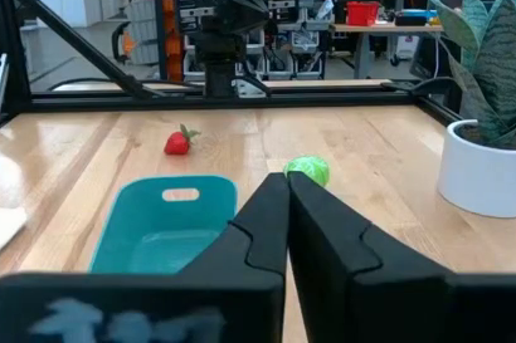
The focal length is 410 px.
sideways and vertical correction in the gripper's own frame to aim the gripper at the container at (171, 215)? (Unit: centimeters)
Left 8 centimeters, down 16 centimeters
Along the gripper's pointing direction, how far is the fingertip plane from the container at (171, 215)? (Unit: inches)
9 inches
